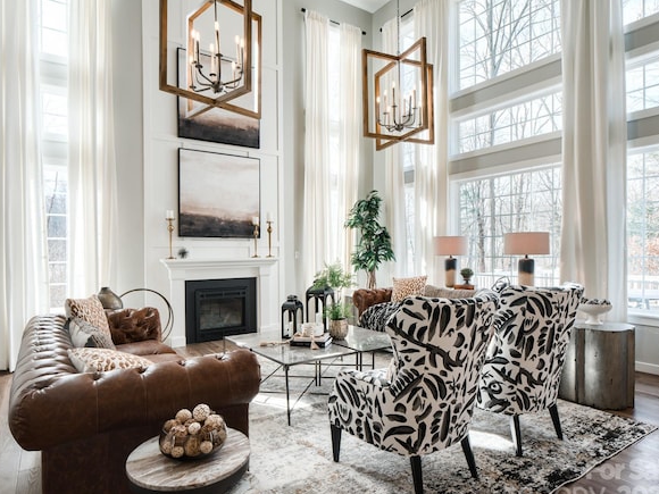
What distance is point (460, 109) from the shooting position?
629 cm

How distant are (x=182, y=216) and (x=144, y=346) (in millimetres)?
2394

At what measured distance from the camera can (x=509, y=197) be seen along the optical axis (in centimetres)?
576

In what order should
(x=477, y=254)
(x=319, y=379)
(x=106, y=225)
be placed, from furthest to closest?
(x=477, y=254) > (x=106, y=225) > (x=319, y=379)

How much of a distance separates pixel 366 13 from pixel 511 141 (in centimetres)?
390

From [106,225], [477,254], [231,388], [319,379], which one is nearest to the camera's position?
[231,388]

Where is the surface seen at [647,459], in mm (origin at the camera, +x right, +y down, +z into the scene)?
(1845, 1234, 2504)

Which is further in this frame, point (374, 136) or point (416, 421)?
point (374, 136)

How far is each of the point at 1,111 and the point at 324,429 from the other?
179 inches

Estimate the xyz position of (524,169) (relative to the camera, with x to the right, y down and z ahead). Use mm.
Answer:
(2441, -967, 5486)

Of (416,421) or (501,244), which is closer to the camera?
(416,421)

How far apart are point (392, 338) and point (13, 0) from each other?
17.7ft

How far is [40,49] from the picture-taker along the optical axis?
197 inches

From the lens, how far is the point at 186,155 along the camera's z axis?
5825 mm

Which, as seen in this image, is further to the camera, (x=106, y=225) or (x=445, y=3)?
(x=445, y=3)

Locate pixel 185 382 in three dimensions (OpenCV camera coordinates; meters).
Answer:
(-0.63, 0.60, 1.96)

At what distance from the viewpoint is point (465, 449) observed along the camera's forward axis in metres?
2.33

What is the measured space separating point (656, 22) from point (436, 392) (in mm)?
4489

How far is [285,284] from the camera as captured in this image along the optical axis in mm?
6831

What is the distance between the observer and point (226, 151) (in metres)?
6.19

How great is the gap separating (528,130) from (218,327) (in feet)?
15.8

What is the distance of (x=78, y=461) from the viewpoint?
1784mm

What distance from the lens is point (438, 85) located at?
6.45m
